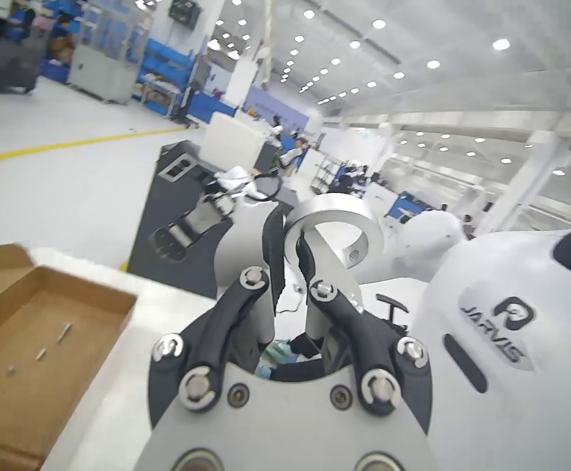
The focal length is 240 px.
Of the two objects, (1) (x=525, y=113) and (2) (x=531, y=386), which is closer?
(2) (x=531, y=386)

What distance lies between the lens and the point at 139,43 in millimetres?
4701

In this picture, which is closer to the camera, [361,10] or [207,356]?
[207,356]

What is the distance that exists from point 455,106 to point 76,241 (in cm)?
794.3

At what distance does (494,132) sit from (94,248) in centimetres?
760.0

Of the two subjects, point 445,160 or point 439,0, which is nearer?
point 439,0

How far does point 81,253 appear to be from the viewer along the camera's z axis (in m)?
1.61

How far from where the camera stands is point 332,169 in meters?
6.85

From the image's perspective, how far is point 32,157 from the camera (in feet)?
7.12

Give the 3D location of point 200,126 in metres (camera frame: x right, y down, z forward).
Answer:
(-2.335, -2.976, 6.501)

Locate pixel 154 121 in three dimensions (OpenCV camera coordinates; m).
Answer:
(-3.018, -2.609, 5.402)

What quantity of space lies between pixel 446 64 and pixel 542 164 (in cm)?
280.8

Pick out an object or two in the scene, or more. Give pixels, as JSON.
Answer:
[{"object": "ring", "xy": [334, 230]}]

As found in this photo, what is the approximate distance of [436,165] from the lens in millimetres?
6520

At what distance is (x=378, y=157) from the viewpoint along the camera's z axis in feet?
23.34

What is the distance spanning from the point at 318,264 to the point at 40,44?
5.78m

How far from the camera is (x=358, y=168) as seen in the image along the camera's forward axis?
21.839ft

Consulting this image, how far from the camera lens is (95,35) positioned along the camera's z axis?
14.362ft
